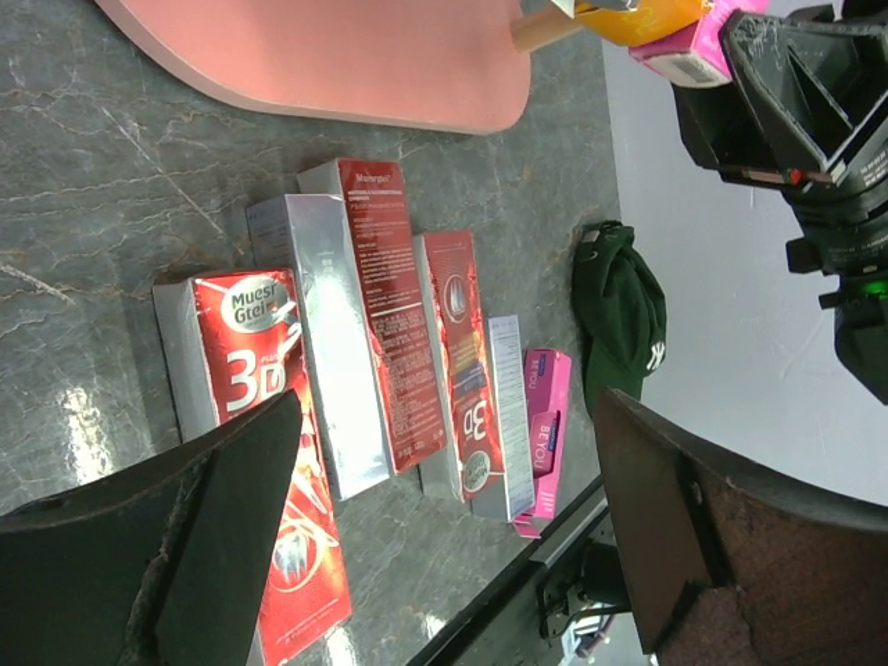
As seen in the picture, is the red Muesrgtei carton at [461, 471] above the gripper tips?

No

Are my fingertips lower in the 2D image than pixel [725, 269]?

Yes

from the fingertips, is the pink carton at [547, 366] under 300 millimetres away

No

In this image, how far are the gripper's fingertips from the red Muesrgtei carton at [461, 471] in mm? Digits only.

255

